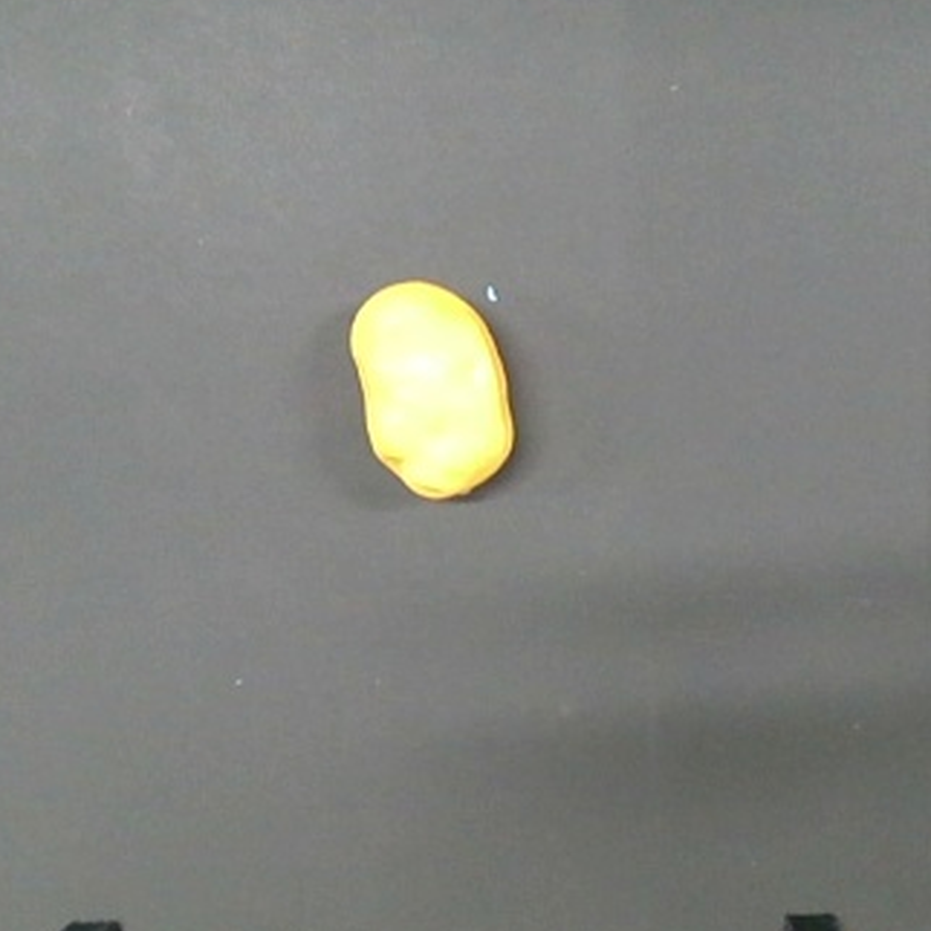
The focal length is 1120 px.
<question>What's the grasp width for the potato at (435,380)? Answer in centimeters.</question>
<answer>~6.0 centimeters</answer>
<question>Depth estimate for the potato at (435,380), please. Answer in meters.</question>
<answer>~0.467 meters</answer>
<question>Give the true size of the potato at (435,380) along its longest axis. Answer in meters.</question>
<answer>~0.093 meters</answer>
